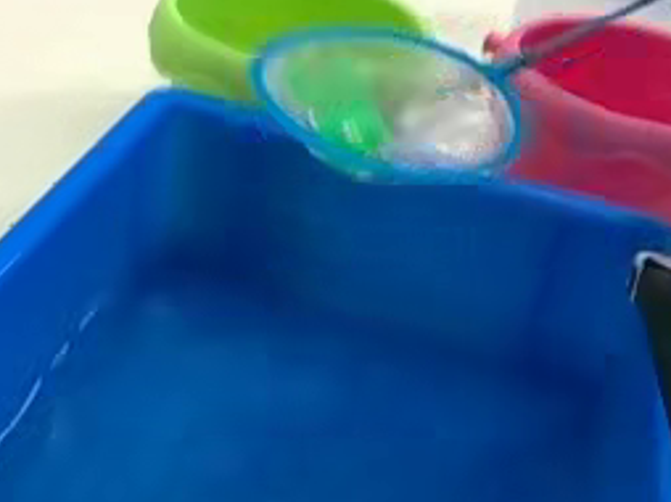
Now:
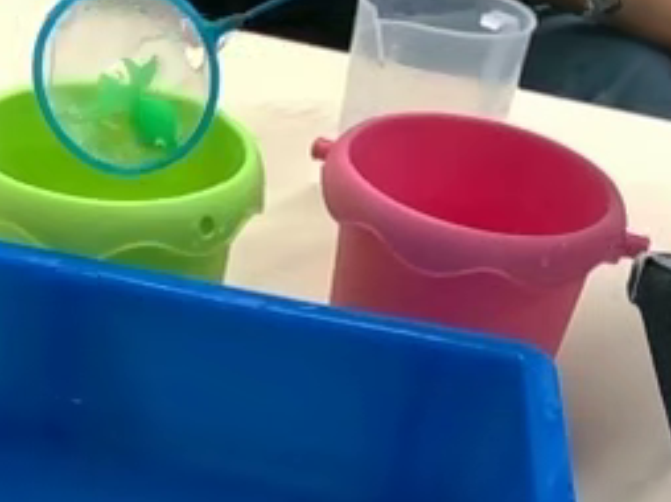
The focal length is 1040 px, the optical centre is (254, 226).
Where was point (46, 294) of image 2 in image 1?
[233, 144]
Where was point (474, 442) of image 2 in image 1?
[607, 308]
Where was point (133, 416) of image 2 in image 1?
[299, 260]
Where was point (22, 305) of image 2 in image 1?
[211, 152]
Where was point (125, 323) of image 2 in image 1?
[300, 175]
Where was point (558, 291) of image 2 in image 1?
out of view
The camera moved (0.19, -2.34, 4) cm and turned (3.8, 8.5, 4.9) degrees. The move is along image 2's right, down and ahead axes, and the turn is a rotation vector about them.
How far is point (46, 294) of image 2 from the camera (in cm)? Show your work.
Same point in image 1: (233, 144)
Lens distortion: small
Corrected for the turn = (233, 144) rotated by (-3.8, -8.5, -4.9) degrees = (73, 221)
Parallax in y = 221 − 294 = -73 px
Pixels from centre = 221 − 226 = -5 px
Depth = (focal length × move down − pixels from centre × move ahead) / parallax = (1040 × (-2.34) − (-5) × 4) / (-73) = (-2433.6 − (-20)) / (-73) = -2413.6 / (-73) = 33.1 cm
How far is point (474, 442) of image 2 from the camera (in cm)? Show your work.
Same point in image 1: (607, 308)
Lens distortion: small
Corrected for the turn = (607, 308) rotated by (-3.8, -8.5, -4.9) degrees = (452, 350)
Parallax in y = 350 − 442 = -92 px
Pixels from centre = 350 − 226 = 124 px
Depth = (focal length × move down − pixels from centre × move ahead) / parallax = (1040 × (-2.34) − 124 × 4) / (-92) = (-2433.6 − 496) / (-92) = -2929.6 / (-92) = 31.8 cm
